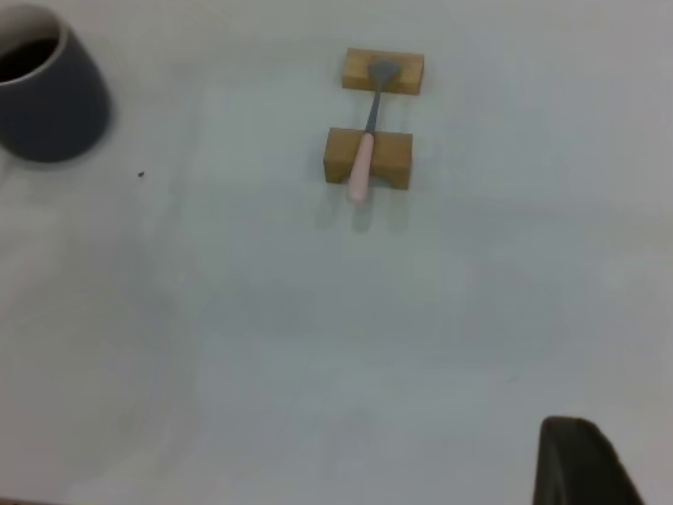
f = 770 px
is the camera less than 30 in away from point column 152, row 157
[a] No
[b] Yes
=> b
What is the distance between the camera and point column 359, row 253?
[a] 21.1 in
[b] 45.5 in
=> a
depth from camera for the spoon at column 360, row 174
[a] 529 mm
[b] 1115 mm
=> a
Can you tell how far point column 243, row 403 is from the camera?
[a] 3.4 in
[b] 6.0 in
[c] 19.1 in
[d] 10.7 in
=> c
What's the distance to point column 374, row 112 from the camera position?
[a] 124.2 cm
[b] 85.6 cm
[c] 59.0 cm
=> c
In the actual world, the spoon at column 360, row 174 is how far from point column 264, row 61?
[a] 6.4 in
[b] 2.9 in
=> a
